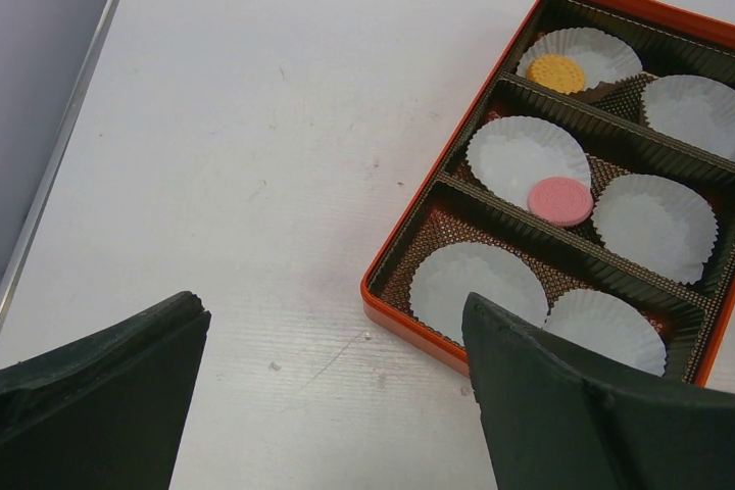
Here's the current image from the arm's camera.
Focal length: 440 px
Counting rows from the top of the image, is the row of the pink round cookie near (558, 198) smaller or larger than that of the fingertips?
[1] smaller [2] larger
1
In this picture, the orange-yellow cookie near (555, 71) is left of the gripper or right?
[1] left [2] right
2
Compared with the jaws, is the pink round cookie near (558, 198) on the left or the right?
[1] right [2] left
1
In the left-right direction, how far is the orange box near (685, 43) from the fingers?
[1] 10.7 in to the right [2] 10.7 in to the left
1
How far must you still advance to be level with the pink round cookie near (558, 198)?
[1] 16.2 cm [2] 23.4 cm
1
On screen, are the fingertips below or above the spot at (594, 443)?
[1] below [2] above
2
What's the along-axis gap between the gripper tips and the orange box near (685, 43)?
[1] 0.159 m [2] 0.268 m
2
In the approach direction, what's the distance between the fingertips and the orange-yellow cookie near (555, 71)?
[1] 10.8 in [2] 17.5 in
1
